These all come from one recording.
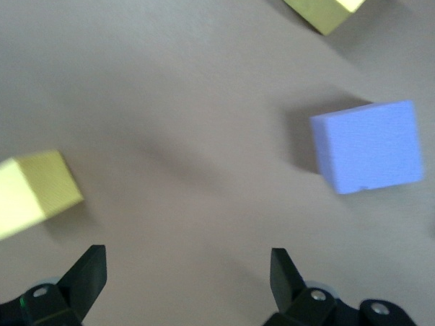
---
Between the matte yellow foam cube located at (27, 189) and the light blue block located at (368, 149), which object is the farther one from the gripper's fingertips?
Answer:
matte yellow foam cube
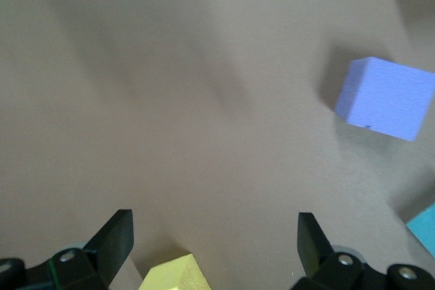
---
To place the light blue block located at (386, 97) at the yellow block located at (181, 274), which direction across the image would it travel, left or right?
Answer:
left
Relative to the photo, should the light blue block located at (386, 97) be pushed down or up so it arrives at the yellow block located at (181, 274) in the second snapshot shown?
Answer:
down
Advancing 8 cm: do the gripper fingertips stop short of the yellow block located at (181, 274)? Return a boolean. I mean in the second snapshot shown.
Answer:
True
